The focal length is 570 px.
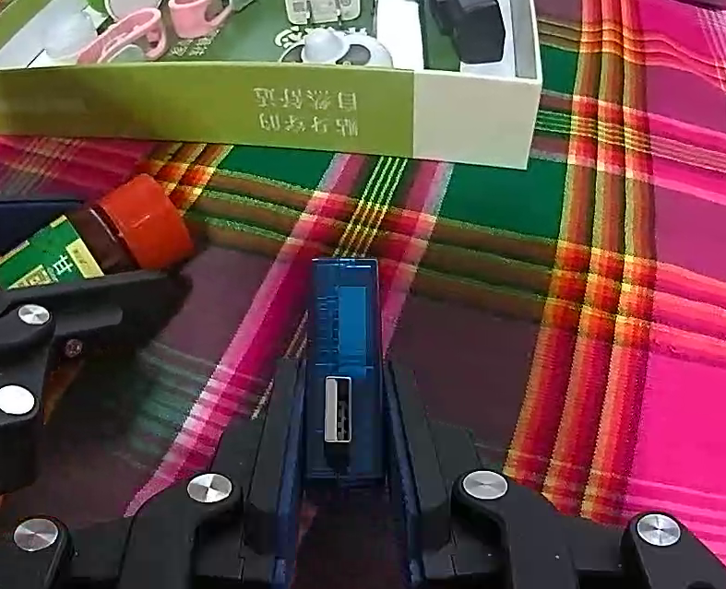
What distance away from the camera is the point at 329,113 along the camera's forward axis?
16.9 centimetres

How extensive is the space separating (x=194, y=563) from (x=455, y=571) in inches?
1.38

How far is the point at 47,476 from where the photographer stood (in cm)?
12.5

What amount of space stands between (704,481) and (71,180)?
22.1 centimetres

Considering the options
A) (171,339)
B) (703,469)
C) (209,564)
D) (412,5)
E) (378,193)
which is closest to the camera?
(209,564)

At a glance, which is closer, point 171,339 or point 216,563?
point 216,563

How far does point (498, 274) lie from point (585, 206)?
4.0cm

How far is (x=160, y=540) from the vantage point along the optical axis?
69 millimetres

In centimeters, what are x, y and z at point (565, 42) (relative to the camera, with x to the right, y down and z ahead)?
(8.9, -10.7, 21.7)

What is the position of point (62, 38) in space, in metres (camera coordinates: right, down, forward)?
(-0.140, -0.116, 0.216)

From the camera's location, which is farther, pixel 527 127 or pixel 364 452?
pixel 527 127

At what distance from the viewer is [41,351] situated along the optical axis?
100 mm

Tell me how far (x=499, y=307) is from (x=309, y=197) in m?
0.07

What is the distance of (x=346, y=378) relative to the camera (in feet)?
0.36

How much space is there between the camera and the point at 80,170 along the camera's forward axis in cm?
18.9

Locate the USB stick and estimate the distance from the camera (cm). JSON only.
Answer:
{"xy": [341, 345], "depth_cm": 11.6}

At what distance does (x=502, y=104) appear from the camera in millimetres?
155

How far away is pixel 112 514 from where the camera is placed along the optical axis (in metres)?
0.12
